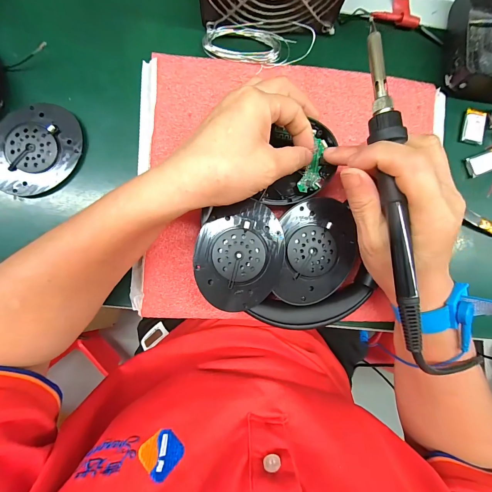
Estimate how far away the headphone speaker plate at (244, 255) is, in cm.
22.2
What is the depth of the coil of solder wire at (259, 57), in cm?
25.2
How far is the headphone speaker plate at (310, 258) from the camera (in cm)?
22.9
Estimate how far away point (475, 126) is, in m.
0.269
